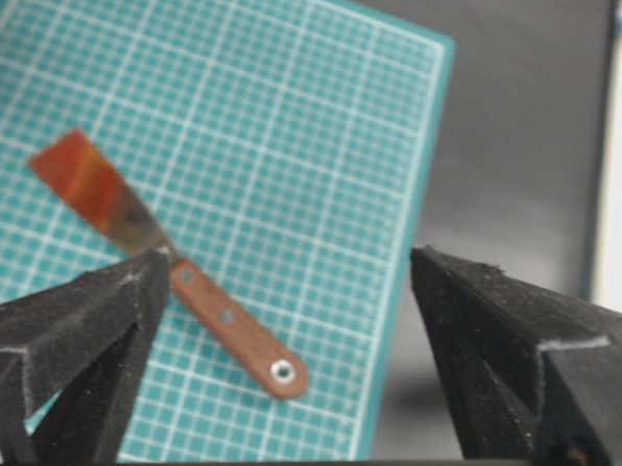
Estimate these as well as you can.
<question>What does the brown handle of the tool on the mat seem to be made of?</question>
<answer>Wood</answer>
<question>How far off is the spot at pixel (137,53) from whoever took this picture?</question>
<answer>Approximately 434 millimetres</answer>
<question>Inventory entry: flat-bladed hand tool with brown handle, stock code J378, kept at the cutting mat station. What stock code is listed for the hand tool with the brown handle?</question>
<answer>J378</answer>
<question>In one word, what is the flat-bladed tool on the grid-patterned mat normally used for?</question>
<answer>Scraping</answer>
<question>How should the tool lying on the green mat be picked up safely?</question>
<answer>Grip it by the handle and keep clear of the edge of the blade.</answer>
